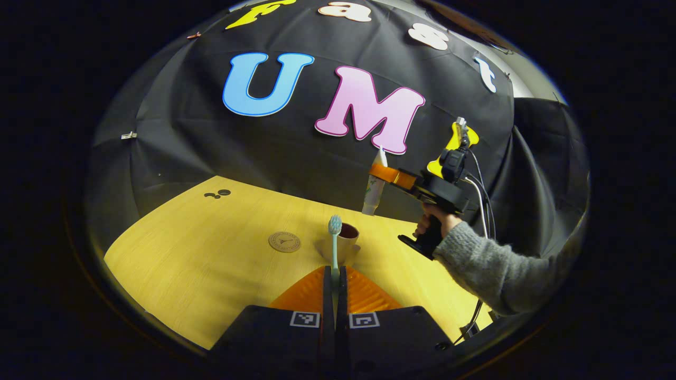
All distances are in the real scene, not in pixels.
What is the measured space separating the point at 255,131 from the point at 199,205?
363mm

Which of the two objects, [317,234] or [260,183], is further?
[260,183]

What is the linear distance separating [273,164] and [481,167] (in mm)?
1016

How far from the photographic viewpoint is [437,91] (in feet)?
1.557

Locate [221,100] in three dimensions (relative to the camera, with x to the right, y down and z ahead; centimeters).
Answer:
(-44.1, -40.4, 43.0)

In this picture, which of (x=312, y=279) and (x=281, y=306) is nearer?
(x=281, y=306)

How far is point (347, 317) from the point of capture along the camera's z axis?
64 mm

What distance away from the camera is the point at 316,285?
102 millimetres

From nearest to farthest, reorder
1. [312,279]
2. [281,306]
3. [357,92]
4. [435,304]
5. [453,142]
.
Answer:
[281,306]
[312,279]
[435,304]
[357,92]
[453,142]

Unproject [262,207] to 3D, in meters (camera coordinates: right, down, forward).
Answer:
(-0.270, 0.053, 0.564)

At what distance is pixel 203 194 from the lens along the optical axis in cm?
49.6

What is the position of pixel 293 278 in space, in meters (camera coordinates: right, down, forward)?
(-0.096, 0.211, 0.319)

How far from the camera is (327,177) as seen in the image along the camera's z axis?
0.670 metres

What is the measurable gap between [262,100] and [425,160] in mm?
699

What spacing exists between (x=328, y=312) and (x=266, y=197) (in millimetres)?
639

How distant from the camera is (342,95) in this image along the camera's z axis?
1.614 feet

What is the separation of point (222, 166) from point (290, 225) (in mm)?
456

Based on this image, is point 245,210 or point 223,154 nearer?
point 245,210

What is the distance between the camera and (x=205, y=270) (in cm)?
23.9

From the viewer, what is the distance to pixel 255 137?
553 mm

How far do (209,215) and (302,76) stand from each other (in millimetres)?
602

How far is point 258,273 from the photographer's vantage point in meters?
0.299

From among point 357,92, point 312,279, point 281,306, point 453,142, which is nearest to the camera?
point 281,306
